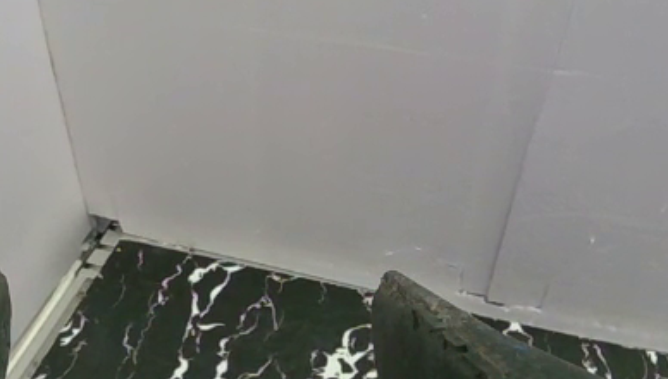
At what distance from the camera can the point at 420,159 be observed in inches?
24.01

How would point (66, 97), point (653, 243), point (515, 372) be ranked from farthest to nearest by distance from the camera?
point (66, 97) > point (653, 243) > point (515, 372)

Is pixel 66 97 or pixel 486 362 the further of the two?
pixel 66 97

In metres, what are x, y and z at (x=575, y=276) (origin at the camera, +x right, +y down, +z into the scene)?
(0.191, 0.071, 0.644)

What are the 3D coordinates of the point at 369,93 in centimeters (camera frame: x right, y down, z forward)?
(2.5, -7.3, 58.4)

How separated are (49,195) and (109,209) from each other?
2.96 inches

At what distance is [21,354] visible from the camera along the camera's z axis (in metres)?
0.602

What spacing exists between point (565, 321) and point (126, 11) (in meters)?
0.447

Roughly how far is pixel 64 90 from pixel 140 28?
0.112m

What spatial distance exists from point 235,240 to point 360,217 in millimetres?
129

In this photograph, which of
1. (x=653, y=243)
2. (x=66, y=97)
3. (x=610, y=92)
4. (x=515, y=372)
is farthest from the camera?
(x=66, y=97)

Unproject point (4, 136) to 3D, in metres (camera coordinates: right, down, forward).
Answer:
(-0.273, -0.044, 0.583)

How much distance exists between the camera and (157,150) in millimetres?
667

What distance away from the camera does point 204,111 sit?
629mm

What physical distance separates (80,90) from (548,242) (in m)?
0.416

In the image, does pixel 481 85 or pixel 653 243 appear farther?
pixel 653 243

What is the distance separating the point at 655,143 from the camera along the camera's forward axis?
1.844 ft

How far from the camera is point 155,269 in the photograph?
0.689 meters

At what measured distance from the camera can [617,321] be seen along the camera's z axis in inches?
26.00

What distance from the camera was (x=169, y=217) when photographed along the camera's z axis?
0.716 meters

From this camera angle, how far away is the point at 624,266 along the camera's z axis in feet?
2.062

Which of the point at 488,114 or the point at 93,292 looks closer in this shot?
the point at 488,114

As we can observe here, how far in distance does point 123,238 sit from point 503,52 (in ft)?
1.336
